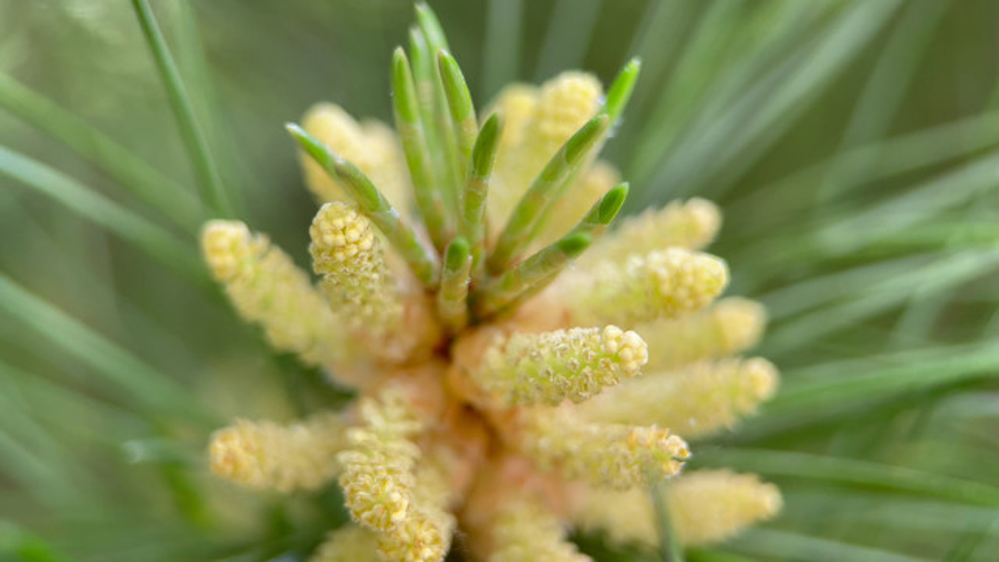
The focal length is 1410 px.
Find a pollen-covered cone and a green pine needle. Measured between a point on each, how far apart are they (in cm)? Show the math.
Pollen-covered cone: pixel (686, 509), depth ≈ 11.2 cm
Green pine needle: pixel (373, 206), depth ≈ 9.5 cm
Gap in the image plane ≈ 3.3 cm
Depth gap = 11.2 − 9.5 = 1.7 cm
Distance = √(gap in the image plane² + depth gap²) = √(3.3² + 1.7²) = 3.7 cm
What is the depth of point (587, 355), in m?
0.092
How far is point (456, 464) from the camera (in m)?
0.109
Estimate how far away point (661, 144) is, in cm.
13.9
